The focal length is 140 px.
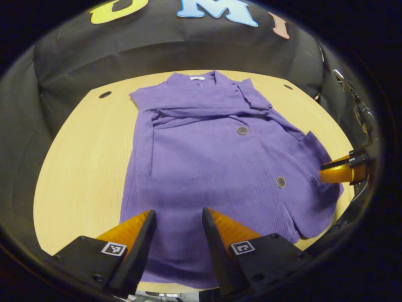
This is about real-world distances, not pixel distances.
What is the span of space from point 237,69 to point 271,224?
2.459 feet

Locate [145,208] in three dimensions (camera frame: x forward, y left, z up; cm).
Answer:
(15.6, 7.3, -9.1)

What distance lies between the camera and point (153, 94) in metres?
0.333

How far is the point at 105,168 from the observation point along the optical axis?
0.202 meters

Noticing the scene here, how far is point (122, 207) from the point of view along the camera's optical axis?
0.155m

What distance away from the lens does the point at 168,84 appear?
40.6 centimetres

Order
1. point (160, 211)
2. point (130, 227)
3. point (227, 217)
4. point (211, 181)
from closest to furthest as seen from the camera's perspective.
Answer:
point (130, 227)
point (227, 217)
point (160, 211)
point (211, 181)

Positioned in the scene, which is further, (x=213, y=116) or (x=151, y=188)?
(x=213, y=116)

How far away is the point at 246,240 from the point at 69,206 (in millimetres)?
291

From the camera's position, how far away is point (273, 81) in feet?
1.840

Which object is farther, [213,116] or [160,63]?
[160,63]

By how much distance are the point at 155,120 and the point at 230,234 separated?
254 millimetres

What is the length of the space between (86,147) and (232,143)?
0.324 meters

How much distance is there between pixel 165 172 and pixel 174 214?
7.4 centimetres

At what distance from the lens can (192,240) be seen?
5.31 inches

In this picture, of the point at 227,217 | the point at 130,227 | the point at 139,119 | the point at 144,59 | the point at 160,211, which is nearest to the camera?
the point at 130,227

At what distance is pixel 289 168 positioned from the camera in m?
0.216

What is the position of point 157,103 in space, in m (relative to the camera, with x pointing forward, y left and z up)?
(0.279, 0.096, 0.127)

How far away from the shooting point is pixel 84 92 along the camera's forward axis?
0.470 m

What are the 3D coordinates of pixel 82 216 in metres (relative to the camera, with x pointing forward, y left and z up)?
(0.135, 0.197, -0.131)

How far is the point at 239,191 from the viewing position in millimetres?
186

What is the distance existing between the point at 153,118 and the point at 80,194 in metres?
0.231
